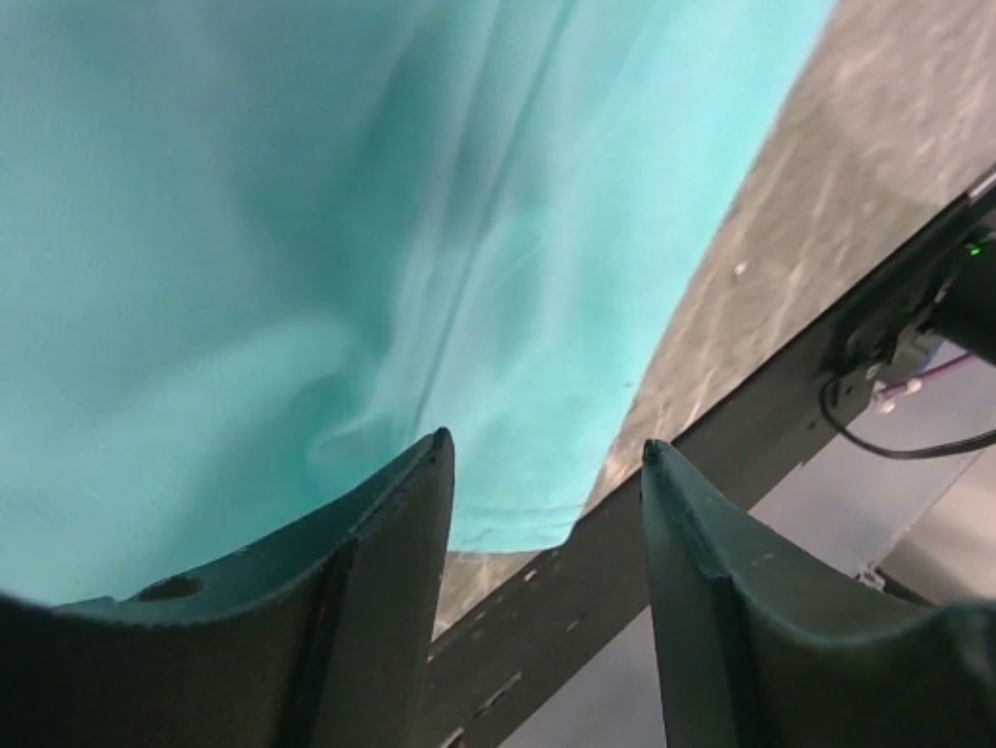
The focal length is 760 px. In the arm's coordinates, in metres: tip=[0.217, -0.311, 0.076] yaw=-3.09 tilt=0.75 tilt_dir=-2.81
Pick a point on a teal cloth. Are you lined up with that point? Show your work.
Teal cloth: pixel (336, 176)
Going straight down, the gripper lands at: (379, 308)
Error right in the picture ≈ -0.005 m
Error up in the picture ≈ 0.038 m
Picture right, in the arm's axes = (cos(yaw), sin(yaw)) = (cos(-3.09), sin(-3.09)) = (-0.999, -0.052)
Picture up, in the arm's axes = (-sin(yaw), cos(yaw)) = (0.052, -0.999)
Move = error right · picture right + error up · picture up = -0.005 · (-0.999, -0.052) + 0.038 · (0.052, -0.999) = (0.007, -0.038) m
Target = tip + move = (0.217, -0.311) + (0.007, -0.038) = (0.224, -0.349) m
Length of the move = √(0.007² + (-0.038)²) = 0.039 m
Lined up (within 0.02 m)? 0.039 ≥ 0.02, so no
